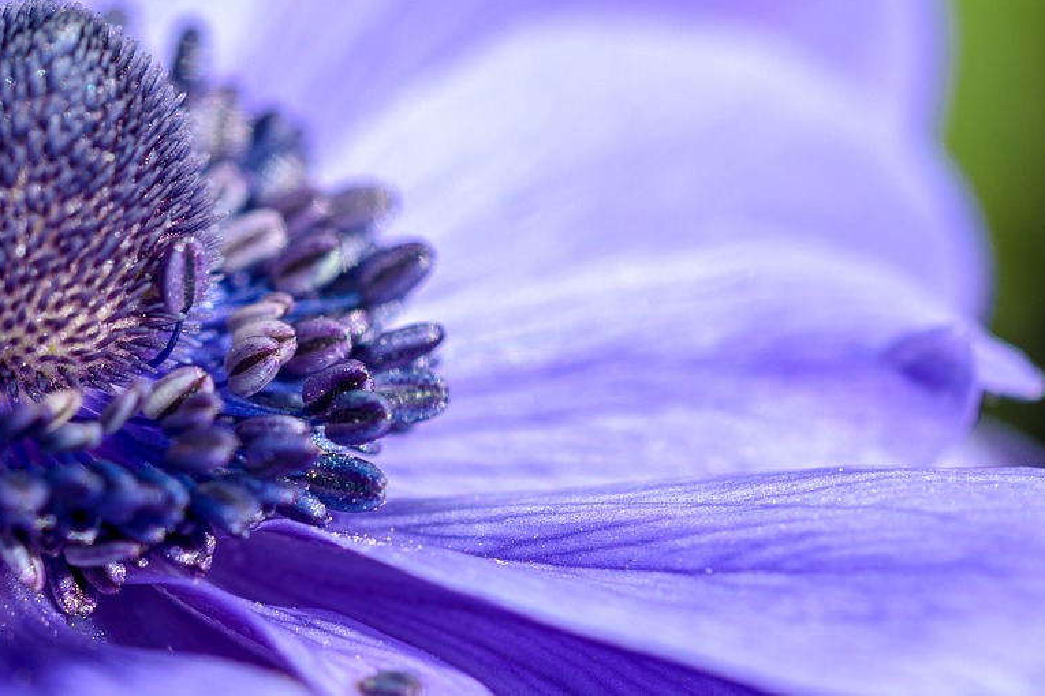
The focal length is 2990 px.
At what distance from the camera does the purple petal @ x=657, y=160 appear? Reply in plain English.
Answer:
Estimated at 3.7 inches.
